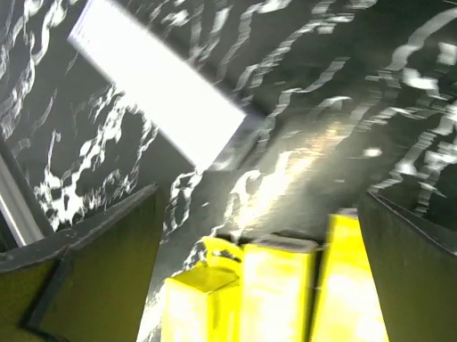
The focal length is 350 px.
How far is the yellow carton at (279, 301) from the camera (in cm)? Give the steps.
Actual size ≈ 3.8 cm
Endpoints: (242, 297), (308, 305)
Size in the image = sqrt((308 - 242)^2 + (305 - 297)^2) = 66 px
Depth = focal length * actual size / size in the image = 350 * 3.8 / 66 = 20.2 cm
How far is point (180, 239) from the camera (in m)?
0.265
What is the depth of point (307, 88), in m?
0.226
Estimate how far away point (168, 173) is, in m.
0.272
